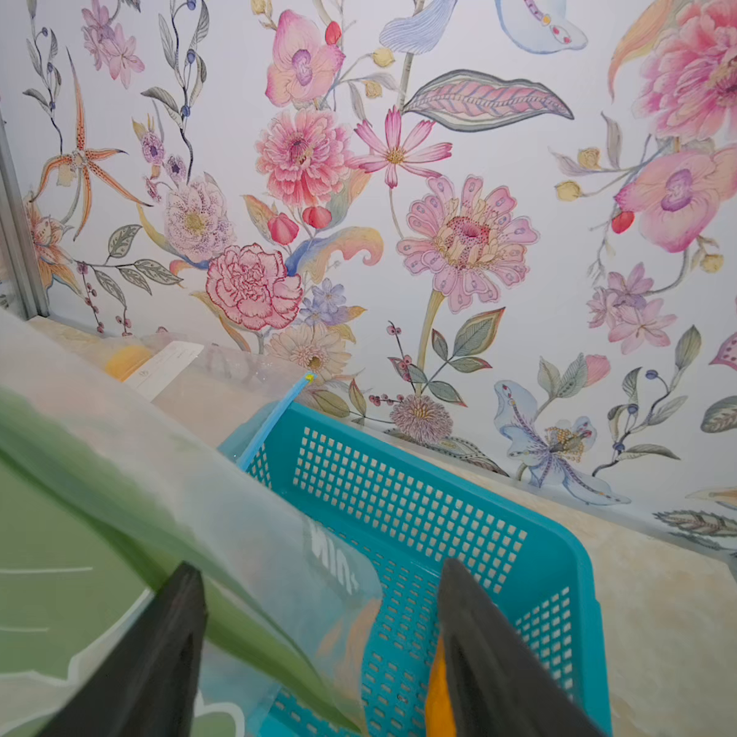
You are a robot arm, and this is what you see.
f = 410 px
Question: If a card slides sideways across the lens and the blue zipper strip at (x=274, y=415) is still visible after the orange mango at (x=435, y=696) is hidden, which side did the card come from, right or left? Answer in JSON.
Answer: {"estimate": "right"}

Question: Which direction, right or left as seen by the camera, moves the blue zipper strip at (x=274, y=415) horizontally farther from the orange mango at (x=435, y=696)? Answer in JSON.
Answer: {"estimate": "left"}

